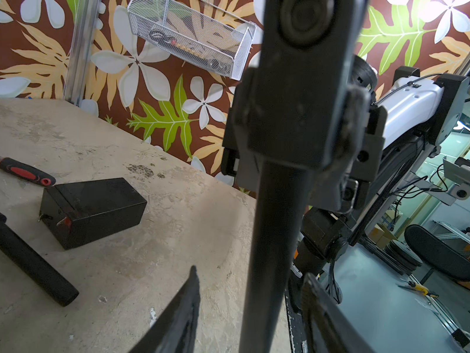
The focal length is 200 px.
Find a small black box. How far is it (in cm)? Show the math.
Pixel: (86, 210)
Edge pixels: (85, 181), (101, 237)
Size in pixels = sqrt((101 - 85)^2 + (237 - 181)^2) = 58 px
Real size ≈ 7.9 cm
Distance from the camera = focal length * real size / size in pixels = 200 * 7.9 / 58 = 27.2 cm
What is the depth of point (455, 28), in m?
0.523
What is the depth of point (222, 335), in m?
0.254
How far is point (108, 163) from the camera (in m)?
0.431
